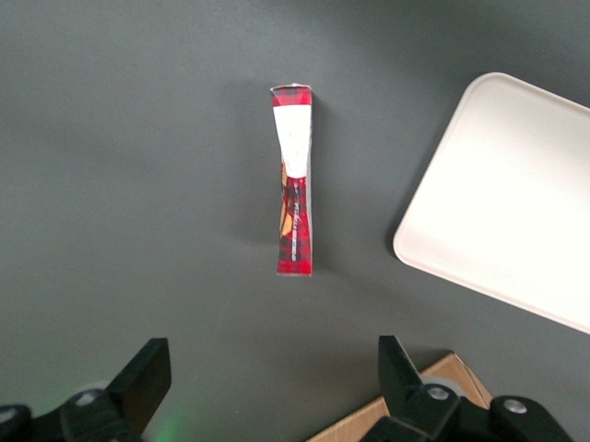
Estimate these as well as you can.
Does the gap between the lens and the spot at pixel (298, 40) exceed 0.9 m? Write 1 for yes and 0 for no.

0

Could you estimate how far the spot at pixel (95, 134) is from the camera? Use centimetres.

Maybe 48.8 cm.

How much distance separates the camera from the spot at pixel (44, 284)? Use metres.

Around 0.570 m.

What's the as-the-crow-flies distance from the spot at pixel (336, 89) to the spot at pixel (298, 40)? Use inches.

Best guess: 2.9 in.

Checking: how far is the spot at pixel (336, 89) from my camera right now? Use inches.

17.6 in from the camera.

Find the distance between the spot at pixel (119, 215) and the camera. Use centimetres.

Somewhere near 52.3 cm.

